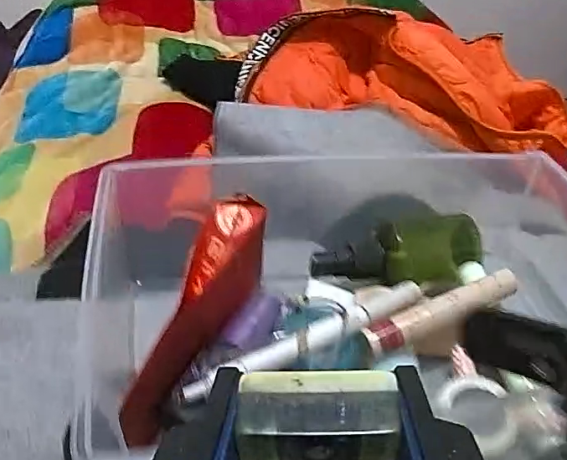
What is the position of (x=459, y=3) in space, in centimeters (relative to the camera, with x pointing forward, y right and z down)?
(173.5, 65.0, -86.7)

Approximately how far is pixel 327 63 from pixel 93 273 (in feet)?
1.314

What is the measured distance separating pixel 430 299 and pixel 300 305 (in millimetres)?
73

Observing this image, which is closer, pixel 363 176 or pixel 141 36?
pixel 363 176

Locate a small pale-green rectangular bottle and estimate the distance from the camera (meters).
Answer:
[317, 424], 0.099 meters

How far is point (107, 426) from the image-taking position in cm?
14.5

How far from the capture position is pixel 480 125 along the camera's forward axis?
457mm

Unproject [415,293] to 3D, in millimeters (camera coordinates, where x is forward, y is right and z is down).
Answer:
(249, 66, 31)

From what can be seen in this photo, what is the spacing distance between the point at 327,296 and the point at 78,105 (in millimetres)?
460

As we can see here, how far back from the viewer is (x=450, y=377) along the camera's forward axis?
0.236 m

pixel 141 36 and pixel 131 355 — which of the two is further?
pixel 141 36

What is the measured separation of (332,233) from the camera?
0.941 feet

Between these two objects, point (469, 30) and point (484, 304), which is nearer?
point (484, 304)

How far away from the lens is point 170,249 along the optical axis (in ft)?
0.884

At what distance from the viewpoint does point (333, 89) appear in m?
0.495

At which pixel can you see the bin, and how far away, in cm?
(102,223), 20.2 cm

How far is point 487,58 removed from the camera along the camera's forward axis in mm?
657

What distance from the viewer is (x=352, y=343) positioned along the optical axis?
0.222 metres

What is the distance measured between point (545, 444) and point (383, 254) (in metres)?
0.128
